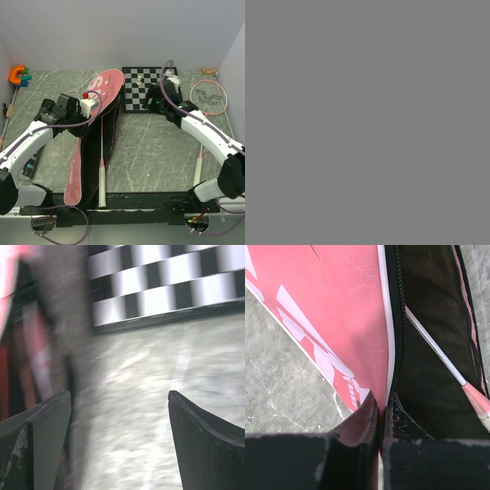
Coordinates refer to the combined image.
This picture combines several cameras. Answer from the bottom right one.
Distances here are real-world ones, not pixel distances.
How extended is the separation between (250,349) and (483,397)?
0.930ft

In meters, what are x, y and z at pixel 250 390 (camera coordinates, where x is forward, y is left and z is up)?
(0.278, 0.136, -0.027)

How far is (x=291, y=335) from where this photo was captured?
24.9cm

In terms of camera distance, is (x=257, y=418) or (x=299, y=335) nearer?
(x=299, y=335)

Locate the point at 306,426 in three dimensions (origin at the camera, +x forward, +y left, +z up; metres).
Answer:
(0.287, 0.075, -0.074)

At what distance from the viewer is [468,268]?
0.24 m

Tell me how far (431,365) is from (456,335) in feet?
0.15

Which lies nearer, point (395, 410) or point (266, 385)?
point (395, 410)

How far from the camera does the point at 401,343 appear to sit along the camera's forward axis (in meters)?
0.11

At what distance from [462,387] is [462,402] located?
0.065 feet

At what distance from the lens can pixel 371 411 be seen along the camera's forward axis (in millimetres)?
104

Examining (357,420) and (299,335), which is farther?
(299,335)

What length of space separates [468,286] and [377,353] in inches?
7.62

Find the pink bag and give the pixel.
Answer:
(332, 321)

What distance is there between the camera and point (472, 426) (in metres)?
0.28

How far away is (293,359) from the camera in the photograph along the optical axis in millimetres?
269

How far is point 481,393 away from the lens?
0.26 meters

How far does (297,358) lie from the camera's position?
0.27m
